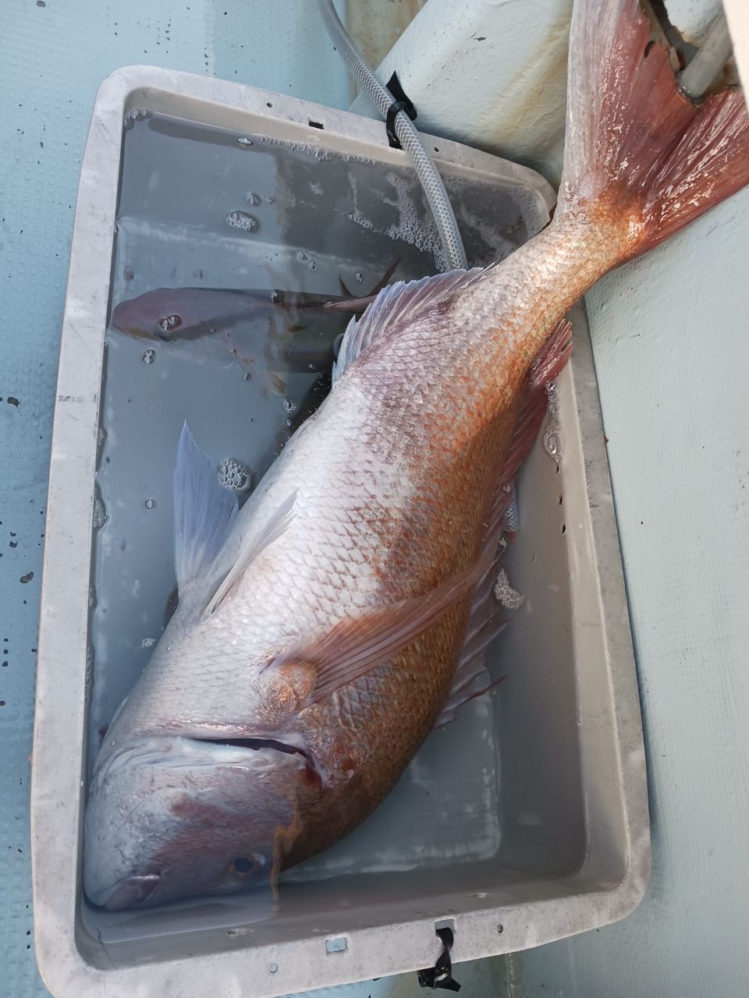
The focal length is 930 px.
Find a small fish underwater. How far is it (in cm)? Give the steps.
Location: (241, 307)
Edges: (113, 316), (360, 312)
Span in pixels = sqrt((360 - 113)**2 + (316 - 312)**2) = 247 px
Physical span ~ 20.0 cm
Depth = focal length * physical span / span in pixels = 930 * 20.0 / 247 = 75.3 cm
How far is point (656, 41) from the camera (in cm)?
66.0
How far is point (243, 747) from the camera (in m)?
0.59
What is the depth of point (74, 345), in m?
0.59
